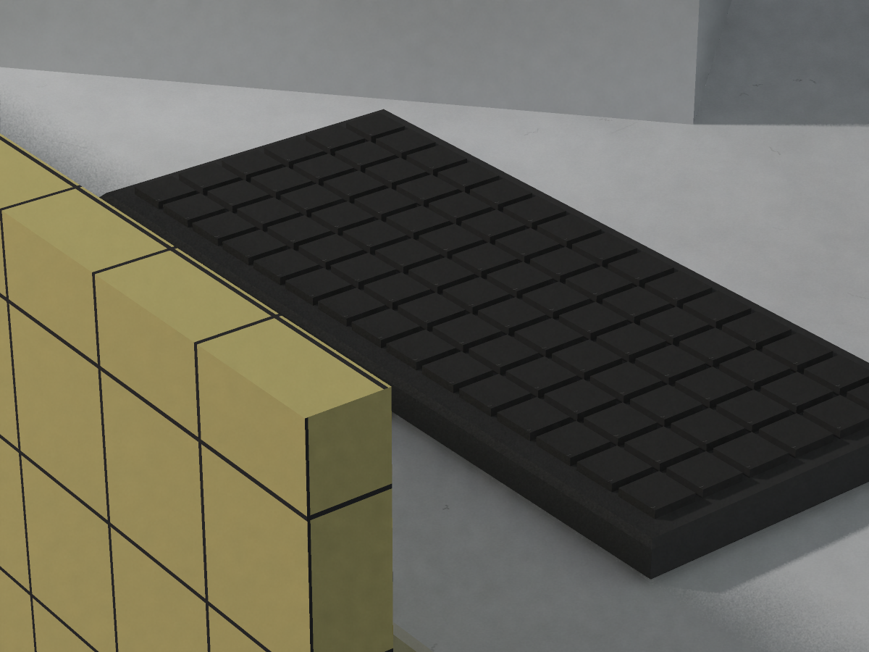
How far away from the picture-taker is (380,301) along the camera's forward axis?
922 millimetres

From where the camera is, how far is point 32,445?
2.004ft

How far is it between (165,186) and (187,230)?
32mm

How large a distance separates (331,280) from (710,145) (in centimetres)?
20.8

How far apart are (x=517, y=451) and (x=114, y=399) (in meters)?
0.28

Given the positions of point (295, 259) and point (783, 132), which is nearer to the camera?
point (295, 259)

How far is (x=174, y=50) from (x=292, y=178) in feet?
0.47

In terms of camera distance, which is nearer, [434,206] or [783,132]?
[434,206]

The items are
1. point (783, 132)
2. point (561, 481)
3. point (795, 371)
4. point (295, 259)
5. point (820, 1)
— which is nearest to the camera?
point (561, 481)

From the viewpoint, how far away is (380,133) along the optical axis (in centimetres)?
104.0

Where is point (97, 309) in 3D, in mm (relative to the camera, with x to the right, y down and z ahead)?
(-69, -3, 566)

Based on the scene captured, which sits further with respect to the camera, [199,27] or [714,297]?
[199,27]

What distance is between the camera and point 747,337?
89.5 cm

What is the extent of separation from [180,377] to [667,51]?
56.4 cm

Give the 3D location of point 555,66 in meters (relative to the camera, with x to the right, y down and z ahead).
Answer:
(0.048, -0.103, 1.091)

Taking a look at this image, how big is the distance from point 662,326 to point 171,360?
0.38 m

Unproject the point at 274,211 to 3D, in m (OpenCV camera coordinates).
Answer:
(-0.057, -0.041, 0.979)

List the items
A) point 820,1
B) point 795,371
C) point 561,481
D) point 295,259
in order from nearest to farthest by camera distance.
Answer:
point 561,481, point 795,371, point 295,259, point 820,1

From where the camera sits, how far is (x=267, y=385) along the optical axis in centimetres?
52.1

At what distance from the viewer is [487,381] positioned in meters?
0.87

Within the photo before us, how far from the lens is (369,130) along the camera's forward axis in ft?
3.42

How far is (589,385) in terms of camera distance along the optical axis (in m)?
0.87

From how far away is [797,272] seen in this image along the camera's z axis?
97.5 cm
